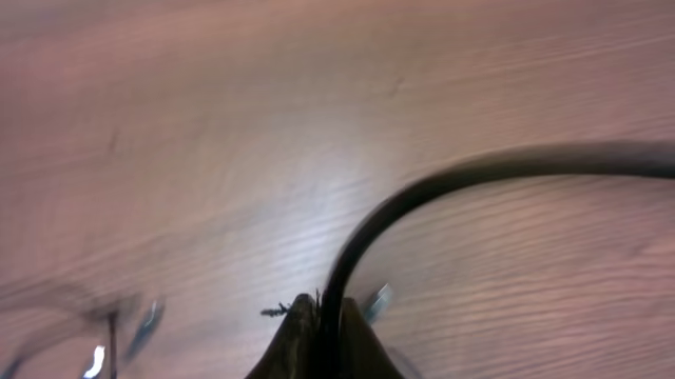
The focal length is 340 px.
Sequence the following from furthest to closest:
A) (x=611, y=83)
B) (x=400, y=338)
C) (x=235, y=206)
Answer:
(x=611, y=83) > (x=235, y=206) > (x=400, y=338)

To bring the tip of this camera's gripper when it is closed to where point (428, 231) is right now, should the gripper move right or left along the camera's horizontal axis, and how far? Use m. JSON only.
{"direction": "right", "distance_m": 0.091}

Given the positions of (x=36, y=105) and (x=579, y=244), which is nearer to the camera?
(x=579, y=244)

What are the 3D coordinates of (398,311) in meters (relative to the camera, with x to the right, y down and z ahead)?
(0.059, 0.114, 0.316)

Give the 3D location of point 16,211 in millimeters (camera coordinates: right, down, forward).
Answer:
(-312, 23, 332)

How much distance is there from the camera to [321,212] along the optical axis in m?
0.333

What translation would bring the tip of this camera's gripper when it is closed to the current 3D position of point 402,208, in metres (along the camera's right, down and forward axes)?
(0.066, -0.014, 0.239)

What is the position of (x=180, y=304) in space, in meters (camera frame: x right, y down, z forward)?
(-0.143, 0.109, 0.316)

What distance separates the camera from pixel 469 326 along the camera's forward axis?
1.028 ft

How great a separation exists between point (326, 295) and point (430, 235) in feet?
0.376

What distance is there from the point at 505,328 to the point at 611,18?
0.355 m

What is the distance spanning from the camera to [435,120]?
1.153 feet

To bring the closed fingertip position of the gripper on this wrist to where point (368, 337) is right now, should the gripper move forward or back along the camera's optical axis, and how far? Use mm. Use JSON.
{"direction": "back", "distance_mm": 25}

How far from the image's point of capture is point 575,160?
34.3cm

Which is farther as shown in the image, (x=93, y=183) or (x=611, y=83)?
(x=611, y=83)

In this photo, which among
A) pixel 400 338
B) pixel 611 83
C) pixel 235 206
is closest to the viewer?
pixel 400 338

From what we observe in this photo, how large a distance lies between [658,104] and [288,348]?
46.8 centimetres

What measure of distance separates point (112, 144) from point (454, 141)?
34.7 cm

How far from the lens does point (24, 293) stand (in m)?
0.318

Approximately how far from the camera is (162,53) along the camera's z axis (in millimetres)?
365

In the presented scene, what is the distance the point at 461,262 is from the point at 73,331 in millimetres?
366

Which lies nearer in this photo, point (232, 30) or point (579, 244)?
point (579, 244)

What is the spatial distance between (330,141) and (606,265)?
29.2cm

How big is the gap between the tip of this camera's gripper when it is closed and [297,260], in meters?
0.235

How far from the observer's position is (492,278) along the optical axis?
32.2 cm

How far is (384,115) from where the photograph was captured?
352 millimetres

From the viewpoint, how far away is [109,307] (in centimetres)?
31.6
